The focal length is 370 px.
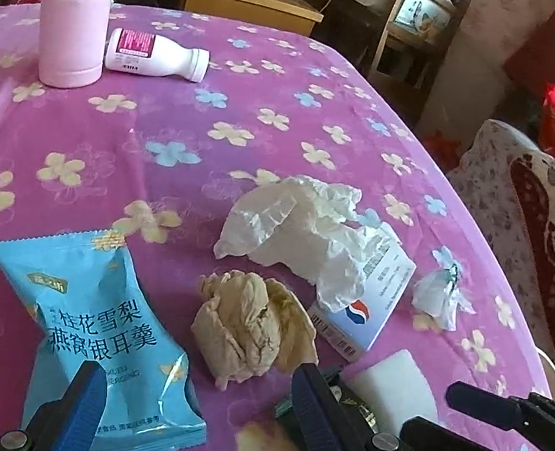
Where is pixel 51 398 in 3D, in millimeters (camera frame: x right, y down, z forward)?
(-90, 69, 116)

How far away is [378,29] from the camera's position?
1.273 meters

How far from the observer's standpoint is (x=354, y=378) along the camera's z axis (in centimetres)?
18.5

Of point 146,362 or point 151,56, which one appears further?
point 151,56

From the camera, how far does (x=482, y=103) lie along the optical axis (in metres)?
1.534

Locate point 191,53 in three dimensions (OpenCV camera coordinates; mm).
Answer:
(-84, -192, 365)

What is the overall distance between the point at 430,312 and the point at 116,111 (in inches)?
12.39

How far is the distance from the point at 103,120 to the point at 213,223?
145 mm

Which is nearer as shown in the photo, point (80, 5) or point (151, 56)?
point (80, 5)

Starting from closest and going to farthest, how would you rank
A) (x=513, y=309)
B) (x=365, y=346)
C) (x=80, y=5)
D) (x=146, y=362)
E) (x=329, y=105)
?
(x=146, y=362)
(x=365, y=346)
(x=80, y=5)
(x=513, y=309)
(x=329, y=105)

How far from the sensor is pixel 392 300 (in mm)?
244

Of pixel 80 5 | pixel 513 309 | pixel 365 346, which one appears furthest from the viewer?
pixel 513 309

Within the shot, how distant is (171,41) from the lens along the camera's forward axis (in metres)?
0.354

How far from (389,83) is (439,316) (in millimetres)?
1360

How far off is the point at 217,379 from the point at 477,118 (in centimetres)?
187.1

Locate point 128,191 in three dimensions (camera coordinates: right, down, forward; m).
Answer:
(-0.103, -0.026, 0.242)

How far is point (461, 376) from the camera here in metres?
0.253

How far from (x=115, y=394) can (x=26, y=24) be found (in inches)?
21.98

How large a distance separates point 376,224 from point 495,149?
0.828 metres

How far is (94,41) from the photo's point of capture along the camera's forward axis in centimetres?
29.2

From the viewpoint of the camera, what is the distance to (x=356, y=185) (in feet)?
1.192

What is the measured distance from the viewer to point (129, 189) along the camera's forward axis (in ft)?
0.797
